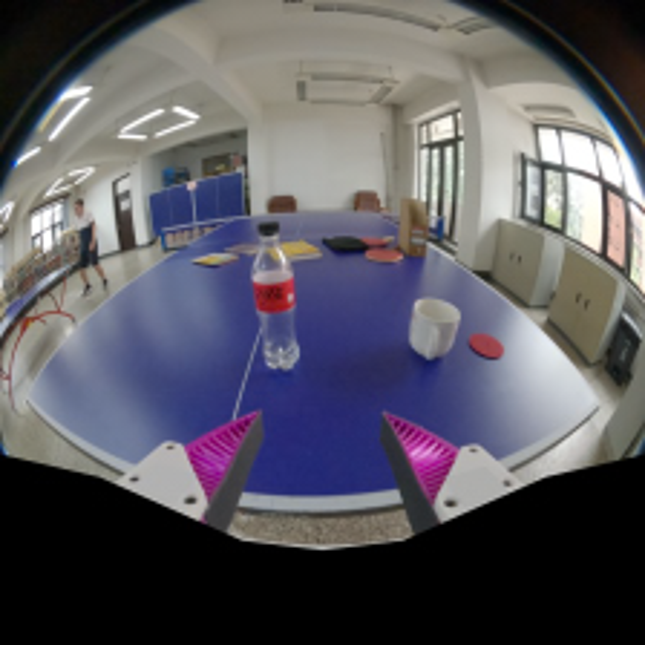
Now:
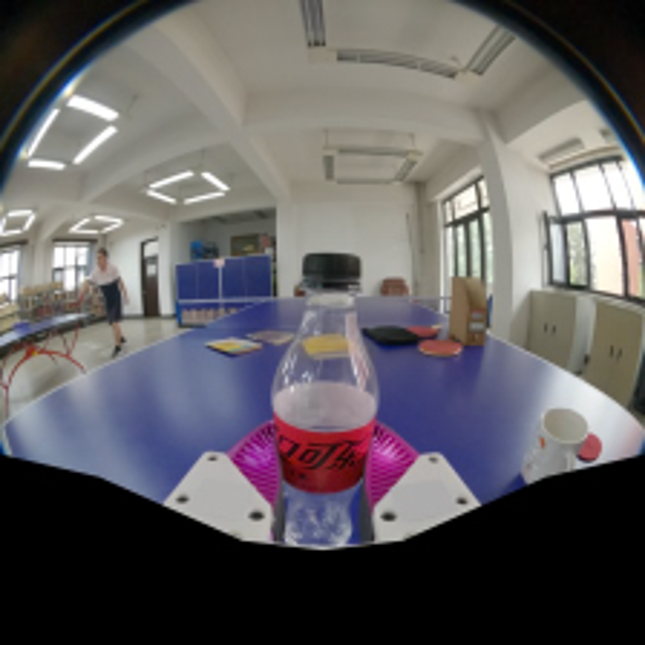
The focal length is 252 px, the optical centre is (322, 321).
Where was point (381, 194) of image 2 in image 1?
[356, 113]
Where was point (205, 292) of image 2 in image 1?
[180, 216]
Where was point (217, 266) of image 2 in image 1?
[189, 189]
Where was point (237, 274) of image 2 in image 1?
[211, 195]
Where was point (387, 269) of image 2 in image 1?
[359, 182]
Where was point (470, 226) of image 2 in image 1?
[446, 150]
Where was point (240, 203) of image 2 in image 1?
[211, 127]
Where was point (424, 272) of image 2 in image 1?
[397, 187]
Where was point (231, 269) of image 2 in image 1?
[204, 190]
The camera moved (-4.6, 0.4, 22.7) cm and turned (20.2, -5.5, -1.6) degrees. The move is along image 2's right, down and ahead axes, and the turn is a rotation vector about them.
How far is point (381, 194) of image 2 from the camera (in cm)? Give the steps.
Same point in image 1: (356, 113)
Lens distortion: too large to triangulate
Depth by eye: about 603.8 cm
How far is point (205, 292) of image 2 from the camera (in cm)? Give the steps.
Same point in image 1: (180, 216)
Lens distortion: too large to triangulate
Depth by eye: about 651.8 cm
